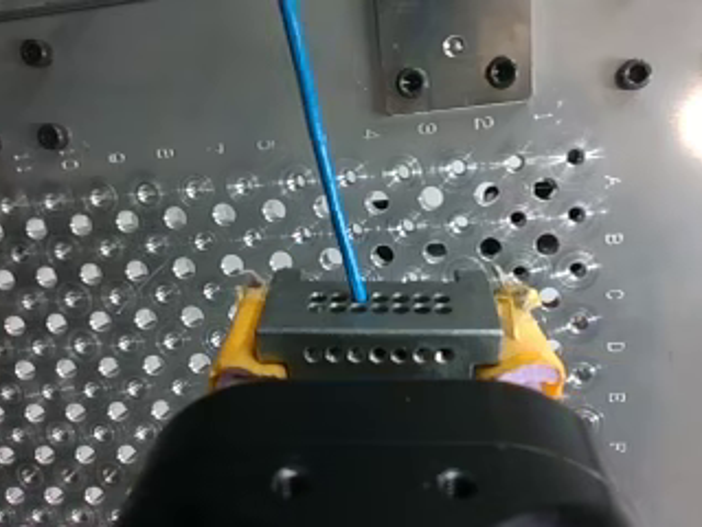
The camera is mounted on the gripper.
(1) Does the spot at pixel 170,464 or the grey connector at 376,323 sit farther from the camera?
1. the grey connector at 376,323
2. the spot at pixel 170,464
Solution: 1. the grey connector at 376,323
